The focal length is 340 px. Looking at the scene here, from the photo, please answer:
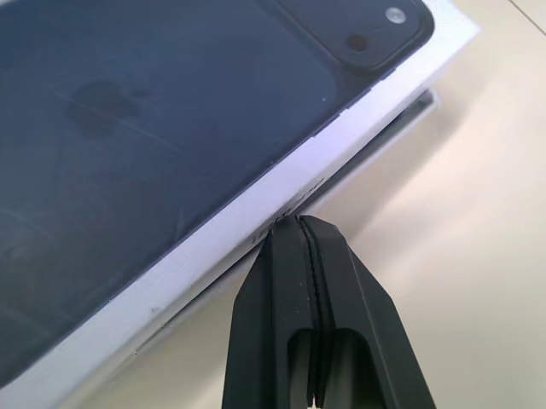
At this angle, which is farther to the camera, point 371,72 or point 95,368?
point 371,72

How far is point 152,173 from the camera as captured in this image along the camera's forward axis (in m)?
0.084

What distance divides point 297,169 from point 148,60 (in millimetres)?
51

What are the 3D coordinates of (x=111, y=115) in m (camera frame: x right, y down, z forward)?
(-0.040, -0.023, 0.085)

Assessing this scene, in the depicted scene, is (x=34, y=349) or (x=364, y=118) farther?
(x=364, y=118)

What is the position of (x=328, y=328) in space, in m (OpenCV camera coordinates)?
(0.011, 0.022, 0.060)

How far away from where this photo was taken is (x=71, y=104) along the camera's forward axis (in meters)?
0.086

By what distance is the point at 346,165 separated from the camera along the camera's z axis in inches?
4.90

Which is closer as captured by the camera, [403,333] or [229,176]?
[403,333]

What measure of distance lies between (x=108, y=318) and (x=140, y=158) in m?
0.038

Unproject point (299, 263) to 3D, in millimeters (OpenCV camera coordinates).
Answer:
(6, 12, 71)

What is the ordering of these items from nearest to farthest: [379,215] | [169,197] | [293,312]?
[293,312] → [169,197] → [379,215]

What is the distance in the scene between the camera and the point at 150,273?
0.249 feet

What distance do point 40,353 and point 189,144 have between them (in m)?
0.057

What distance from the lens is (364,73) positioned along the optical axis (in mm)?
98

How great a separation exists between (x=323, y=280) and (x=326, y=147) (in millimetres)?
39

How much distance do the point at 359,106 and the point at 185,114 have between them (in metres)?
0.048

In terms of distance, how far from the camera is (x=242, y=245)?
0.085m

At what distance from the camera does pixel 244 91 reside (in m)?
0.091

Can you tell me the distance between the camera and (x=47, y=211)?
0.257 ft

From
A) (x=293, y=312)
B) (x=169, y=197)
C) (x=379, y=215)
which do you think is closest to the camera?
(x=293, y=312)

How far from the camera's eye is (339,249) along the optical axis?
74 mm
